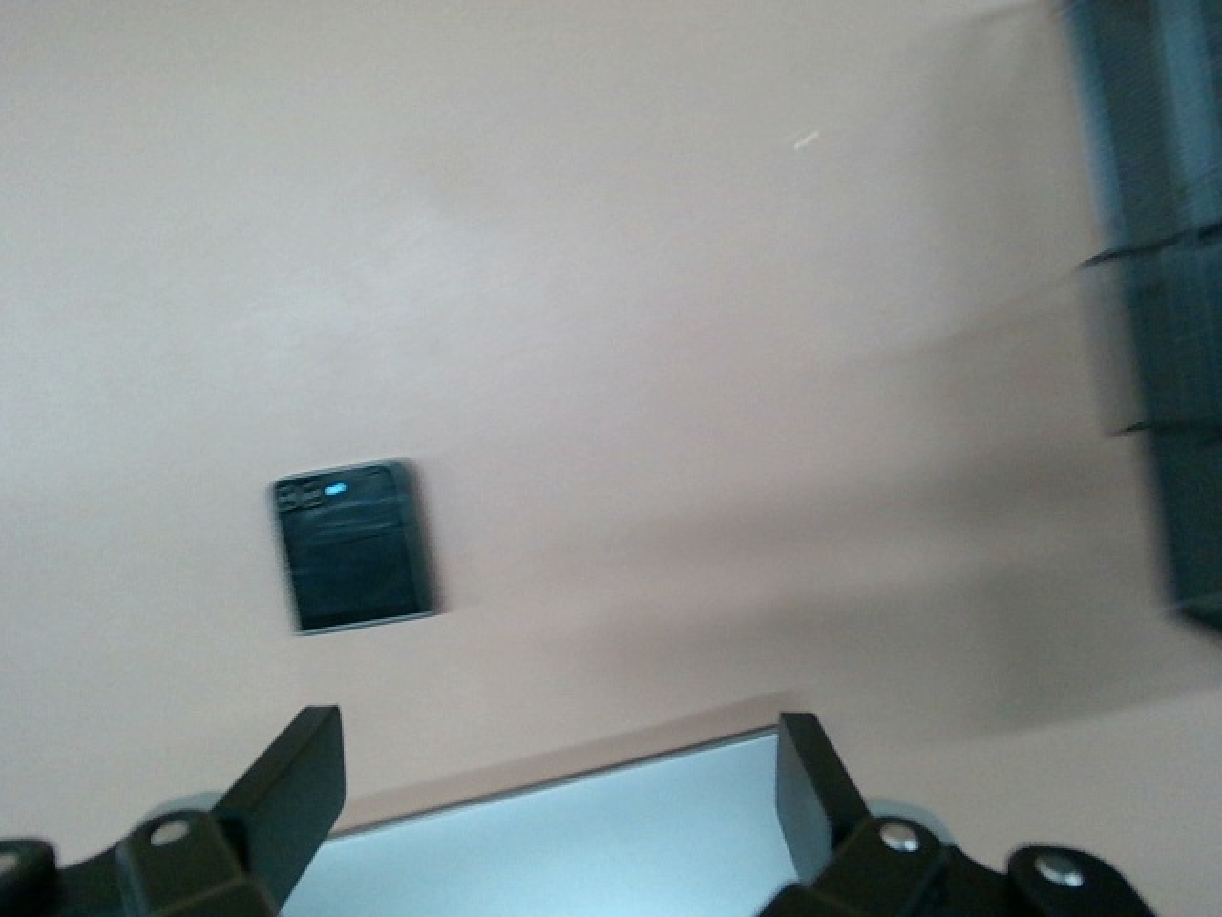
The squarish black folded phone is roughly 79 millimeters across.
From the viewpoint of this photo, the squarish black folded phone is 389 millimeters away.
